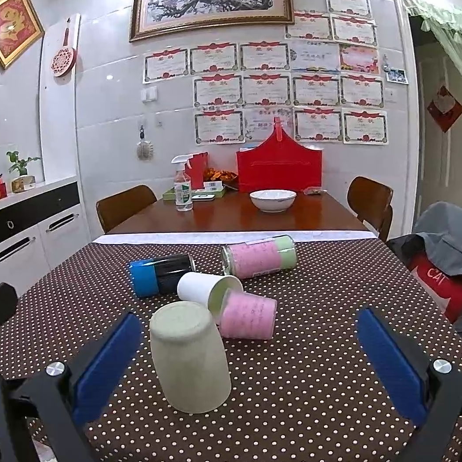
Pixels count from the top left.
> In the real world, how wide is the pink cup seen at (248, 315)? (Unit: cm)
~6.9 cm
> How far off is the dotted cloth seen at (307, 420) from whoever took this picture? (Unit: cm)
~22.2 cm
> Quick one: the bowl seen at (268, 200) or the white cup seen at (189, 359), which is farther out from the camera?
The bowl
